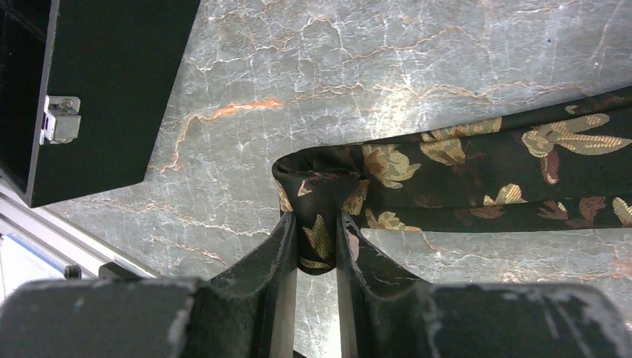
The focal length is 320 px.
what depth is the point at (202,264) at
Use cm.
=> Somewhere near 25.2 cm.
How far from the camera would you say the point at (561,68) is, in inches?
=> I'd say 5.2 in.
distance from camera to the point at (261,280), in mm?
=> Approximately 75 mm.
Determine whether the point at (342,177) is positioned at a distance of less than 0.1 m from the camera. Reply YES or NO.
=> NO
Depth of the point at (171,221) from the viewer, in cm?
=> Roughly 25.7 cm from the viewpoint.
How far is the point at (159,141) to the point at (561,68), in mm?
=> That's roughly 250 mm.
